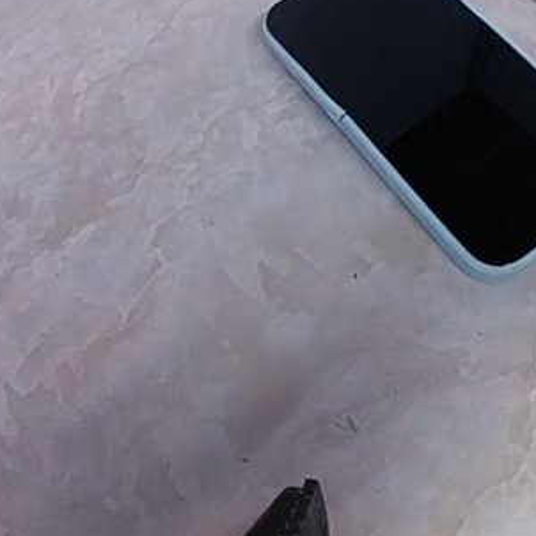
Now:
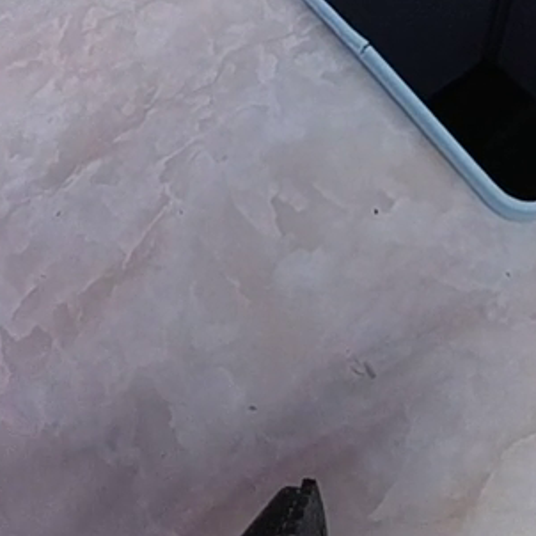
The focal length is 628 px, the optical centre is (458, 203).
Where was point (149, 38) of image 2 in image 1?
[138, 102]
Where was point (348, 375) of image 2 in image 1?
[332, 429]
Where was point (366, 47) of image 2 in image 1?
[343, 116]
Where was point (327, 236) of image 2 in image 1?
[310, 299]
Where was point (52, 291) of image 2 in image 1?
[54, 350]
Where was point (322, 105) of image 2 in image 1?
[303, 171]
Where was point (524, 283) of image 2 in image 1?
[494, 341]
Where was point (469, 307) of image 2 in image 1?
[443, 365]
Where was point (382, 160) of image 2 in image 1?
[360, 225]
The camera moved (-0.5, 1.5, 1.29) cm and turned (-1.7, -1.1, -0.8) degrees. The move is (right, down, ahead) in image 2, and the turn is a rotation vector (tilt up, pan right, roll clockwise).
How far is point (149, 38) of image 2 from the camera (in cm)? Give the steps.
Match in image 1: (138, 102)
Lens distortion: too large to triangulate
Depth ≈ 22.6 cm
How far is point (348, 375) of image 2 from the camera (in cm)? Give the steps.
Match in image 1: (332, 429)
Lens distortion: too large to triangulate
Depth ≈ 17.8 cm
